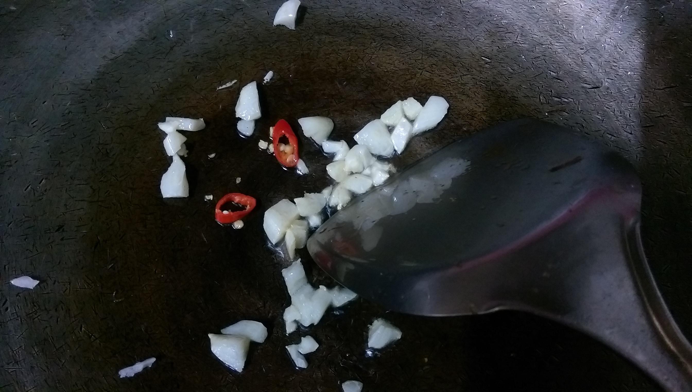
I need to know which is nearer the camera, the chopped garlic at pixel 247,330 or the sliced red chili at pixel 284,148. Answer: The chopped garlic.
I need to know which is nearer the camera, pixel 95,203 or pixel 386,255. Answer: Pixel 386,255.
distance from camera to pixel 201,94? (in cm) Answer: 16.7 centimeters.
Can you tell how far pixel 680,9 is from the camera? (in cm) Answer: 17.6 centimeters.
